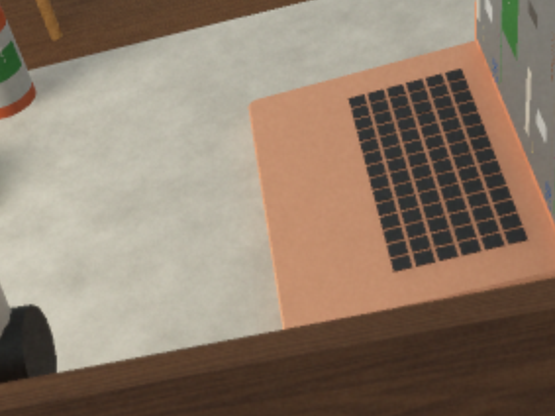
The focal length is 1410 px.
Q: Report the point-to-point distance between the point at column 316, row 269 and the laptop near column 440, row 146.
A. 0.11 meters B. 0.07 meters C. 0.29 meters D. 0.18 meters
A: D. 0.18 meters
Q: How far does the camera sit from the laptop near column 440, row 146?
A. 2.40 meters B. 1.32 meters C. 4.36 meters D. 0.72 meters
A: B. 1.32 meters
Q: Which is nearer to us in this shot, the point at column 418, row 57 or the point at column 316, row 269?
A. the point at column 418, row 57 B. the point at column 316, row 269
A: B. the point at column 316, row 269
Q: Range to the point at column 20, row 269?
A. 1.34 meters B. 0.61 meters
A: A. 1.34 meters
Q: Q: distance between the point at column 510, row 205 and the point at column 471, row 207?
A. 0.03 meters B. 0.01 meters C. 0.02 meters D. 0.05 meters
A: A. 0.03 meters
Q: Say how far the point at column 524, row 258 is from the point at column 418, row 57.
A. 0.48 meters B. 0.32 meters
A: B. 0.32 meters
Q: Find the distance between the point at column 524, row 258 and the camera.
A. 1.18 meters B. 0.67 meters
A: A. 1.18 meters
